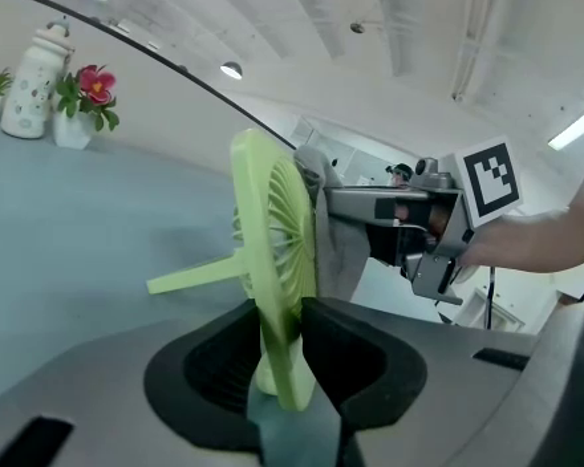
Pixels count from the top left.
From the camera, how far is the point at (224, 154) in metres?

approx. 0.7 m

Which one is less deep in the scene, the point at (124, 182) or the point at (258, 77)?

the point at (124, 182)

Compare the point at (260, 32) with the point at (128, 287): which one is closer to the camera?

the point at (128, 287)

For the log: distance between the point at (258, 77) and the point at (224, 154) in metres?

approx. 5.1 m

Length of the straight line joining the point at (352, 149) and the point at (128, 287) in metres?

approx. 5.8 m

What's the z-distance of the point at (352, 149) from the camera in metres?

approx. 5.1 m

I'd like the distance from the camera to the point at (179, 53). In metres, please.

approx. 3.7 m

